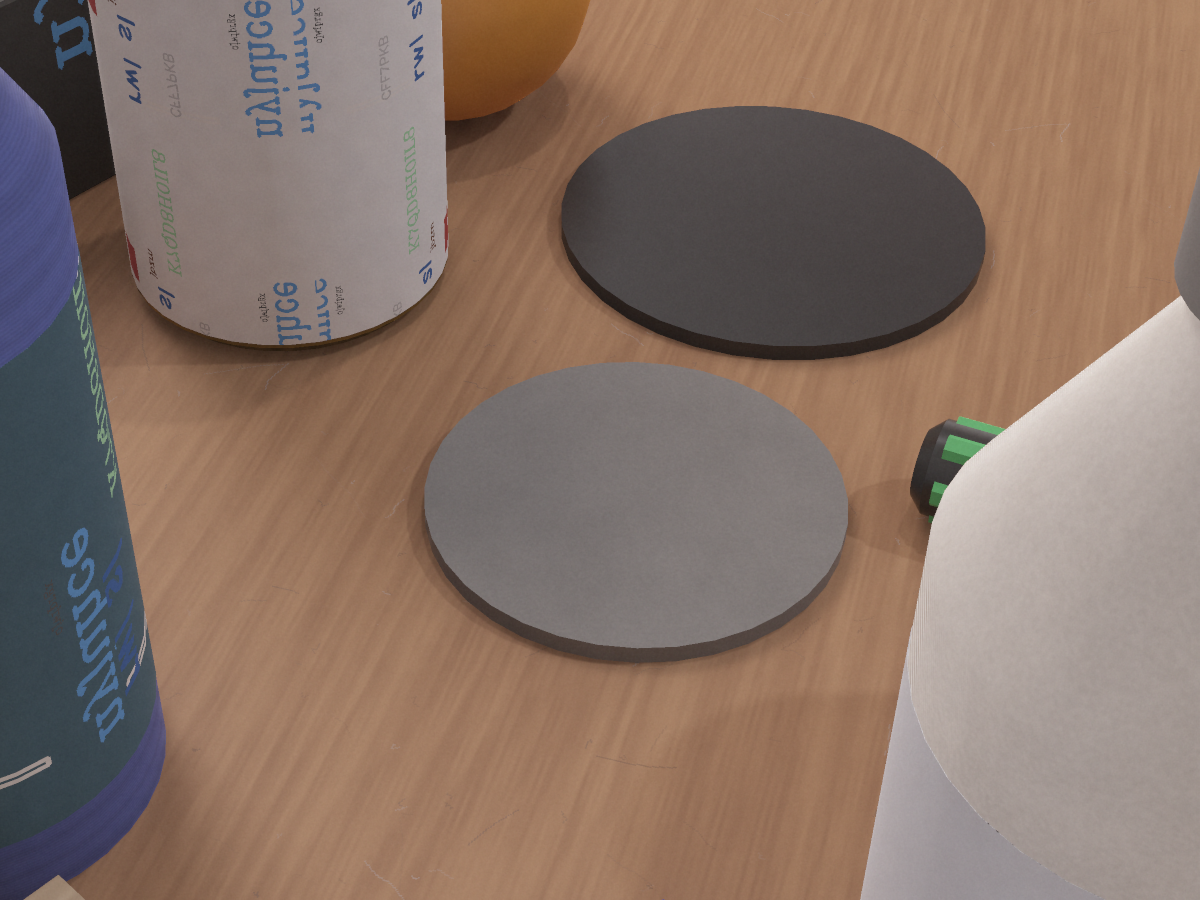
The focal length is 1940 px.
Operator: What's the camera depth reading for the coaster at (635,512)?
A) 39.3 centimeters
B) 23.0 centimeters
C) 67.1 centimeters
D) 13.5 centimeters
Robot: A)
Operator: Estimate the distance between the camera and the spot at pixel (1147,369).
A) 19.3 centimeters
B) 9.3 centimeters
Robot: A)
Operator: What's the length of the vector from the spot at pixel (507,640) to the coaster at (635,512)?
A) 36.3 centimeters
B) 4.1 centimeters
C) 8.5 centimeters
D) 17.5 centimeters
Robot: B)
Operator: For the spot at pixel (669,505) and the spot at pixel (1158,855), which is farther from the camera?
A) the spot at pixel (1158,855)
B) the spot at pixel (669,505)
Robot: B)
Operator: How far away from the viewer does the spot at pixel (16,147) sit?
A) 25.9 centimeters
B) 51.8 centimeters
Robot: A)
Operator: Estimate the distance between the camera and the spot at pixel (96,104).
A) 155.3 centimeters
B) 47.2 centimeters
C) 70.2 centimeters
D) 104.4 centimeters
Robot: B)
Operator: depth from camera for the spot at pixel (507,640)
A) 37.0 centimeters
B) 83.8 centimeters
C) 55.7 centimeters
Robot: A)
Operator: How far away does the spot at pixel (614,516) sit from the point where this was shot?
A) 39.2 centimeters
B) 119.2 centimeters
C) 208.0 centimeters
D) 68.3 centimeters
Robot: A)
